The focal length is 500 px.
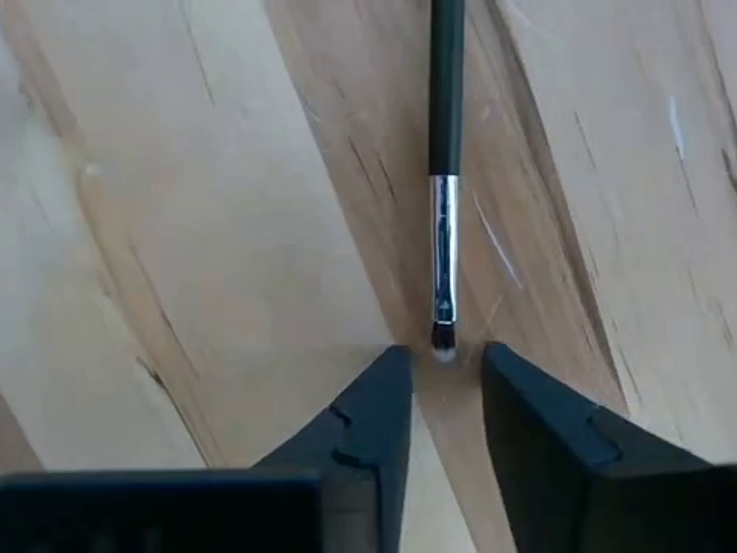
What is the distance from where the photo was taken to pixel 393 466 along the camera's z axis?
7.2 centimetres

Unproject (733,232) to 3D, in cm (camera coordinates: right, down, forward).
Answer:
(7.3, -0.9, 9.4)

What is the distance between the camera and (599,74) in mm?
90

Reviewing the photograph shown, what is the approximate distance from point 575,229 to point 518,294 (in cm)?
1.7

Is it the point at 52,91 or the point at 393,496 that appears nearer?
the point at 393,496

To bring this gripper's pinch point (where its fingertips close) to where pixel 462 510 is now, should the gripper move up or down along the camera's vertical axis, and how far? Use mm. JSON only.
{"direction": "down", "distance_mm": 34}

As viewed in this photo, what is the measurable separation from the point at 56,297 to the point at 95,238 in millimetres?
16

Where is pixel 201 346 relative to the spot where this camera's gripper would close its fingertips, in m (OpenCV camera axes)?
(-0.054, -0.004, 0.000)

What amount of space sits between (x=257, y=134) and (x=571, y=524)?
84mm

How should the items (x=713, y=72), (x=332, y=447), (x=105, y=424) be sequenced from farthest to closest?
(x=105, y=424) > (x=713, y=72) > (x=332, y=447)

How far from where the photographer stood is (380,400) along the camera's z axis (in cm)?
7.7

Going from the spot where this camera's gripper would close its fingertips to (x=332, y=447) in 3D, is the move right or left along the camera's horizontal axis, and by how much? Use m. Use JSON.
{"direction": "left", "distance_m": 0.024}

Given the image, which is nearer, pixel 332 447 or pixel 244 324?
pixel 332 447

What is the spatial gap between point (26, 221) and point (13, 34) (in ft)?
0.115

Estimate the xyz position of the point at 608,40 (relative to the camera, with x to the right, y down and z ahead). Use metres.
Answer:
(0.045, -0.044, 0.089)

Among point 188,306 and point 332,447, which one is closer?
point 332,447

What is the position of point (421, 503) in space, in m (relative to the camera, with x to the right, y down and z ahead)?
(0.012, 0.051, 0.112)

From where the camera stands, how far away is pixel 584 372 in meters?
0.102

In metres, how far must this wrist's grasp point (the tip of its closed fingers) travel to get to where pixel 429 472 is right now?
0.025

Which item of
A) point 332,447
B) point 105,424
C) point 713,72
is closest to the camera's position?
point 332,447

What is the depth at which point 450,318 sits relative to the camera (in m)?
0.099

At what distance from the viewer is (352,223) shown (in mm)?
100

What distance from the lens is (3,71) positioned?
0.327 feet

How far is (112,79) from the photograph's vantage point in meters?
0.098

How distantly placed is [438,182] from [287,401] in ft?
0.185

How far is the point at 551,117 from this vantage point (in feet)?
0.304
